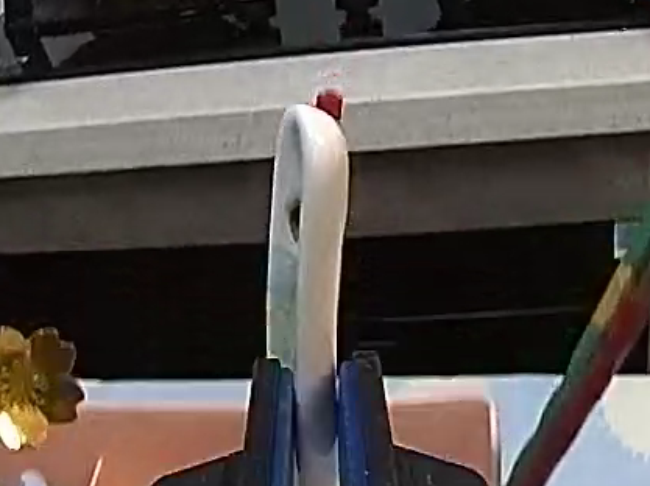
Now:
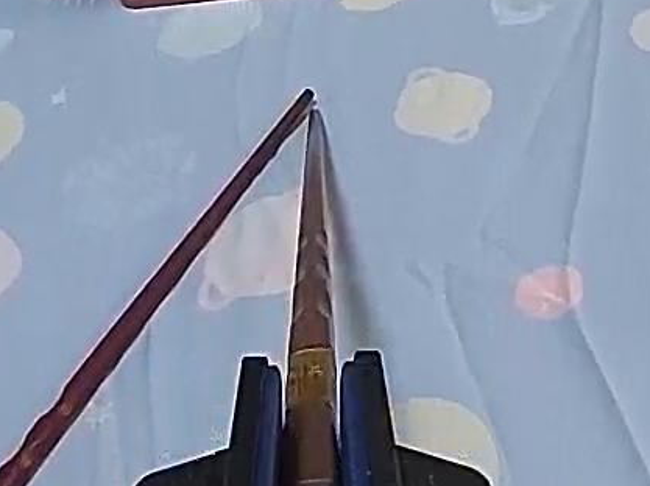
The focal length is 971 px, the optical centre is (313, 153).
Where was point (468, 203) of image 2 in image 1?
out of view
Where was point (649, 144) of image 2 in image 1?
out of view
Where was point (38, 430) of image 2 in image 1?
out of view
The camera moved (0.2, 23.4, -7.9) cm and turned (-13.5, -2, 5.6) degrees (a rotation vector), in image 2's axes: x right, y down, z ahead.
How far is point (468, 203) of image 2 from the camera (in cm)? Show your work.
Match in image 1: out of view, so can't triangulate
Depth by eye ~ 29.0 cm
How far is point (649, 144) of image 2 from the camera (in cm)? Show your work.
Match in image 1: out of view, so can't triangulate
Depth by eye ~ 29.1 cm
